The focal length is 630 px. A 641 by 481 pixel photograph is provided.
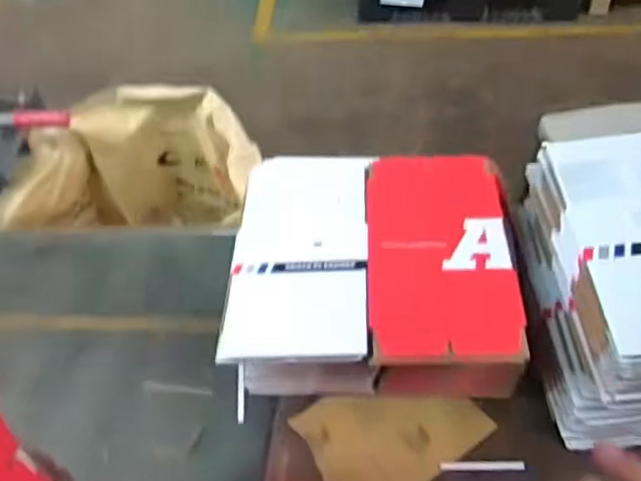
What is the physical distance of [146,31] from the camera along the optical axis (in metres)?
2.619

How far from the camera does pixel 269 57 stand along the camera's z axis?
2423mm

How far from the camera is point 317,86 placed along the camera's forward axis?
2446 mm

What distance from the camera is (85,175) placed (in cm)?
150.7

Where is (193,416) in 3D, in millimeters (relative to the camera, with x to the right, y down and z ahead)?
(-164, 225, 791)

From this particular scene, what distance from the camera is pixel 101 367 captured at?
0.859 metres

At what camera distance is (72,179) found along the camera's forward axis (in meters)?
1.478

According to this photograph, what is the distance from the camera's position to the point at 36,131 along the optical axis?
1.428 metres

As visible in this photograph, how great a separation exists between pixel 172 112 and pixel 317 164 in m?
0.644

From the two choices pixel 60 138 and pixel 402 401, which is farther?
pixel 60 138

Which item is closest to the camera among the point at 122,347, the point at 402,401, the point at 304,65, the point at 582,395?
the point at 582,395

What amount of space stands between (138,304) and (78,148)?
2.065 feet

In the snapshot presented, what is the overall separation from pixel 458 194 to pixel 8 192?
1.028 meters

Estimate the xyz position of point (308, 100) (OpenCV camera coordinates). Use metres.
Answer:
(-0.050, -0.540, 2.446)

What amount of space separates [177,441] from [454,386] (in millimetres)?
353

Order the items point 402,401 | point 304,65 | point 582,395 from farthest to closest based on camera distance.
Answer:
point 304,65, point 402,401, point 582,395

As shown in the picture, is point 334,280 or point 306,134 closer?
point 334,280

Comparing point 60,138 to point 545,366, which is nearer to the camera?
point 545,366

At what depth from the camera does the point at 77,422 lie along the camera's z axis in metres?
0.792

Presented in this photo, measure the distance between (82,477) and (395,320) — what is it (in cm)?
42.1

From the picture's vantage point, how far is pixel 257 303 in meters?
0.744

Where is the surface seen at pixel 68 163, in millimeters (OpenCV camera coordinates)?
(-582, -177, 1444)
